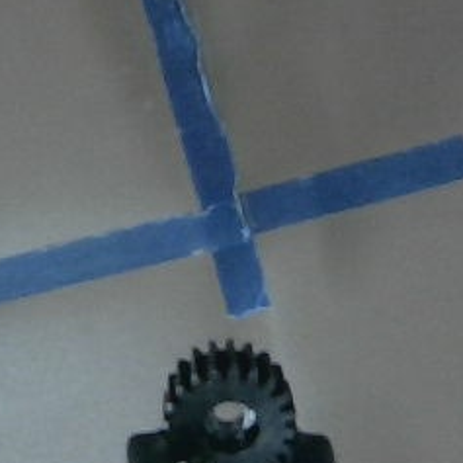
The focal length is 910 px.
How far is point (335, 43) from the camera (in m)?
0.192
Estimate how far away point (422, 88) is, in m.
0.194
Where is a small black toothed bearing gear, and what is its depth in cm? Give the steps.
Location: (227, 397)
Endpoints: (167, 420), (293, 404)
Apparent size = sqrt((293 - 167)^2 + (420 - 404)^2) = 127 px
True size ≈ 2.1 cm
Depth = focal length * true size / apparent size = 910 * 2.1 / 127 = 15.0 cm
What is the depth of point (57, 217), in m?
0.201
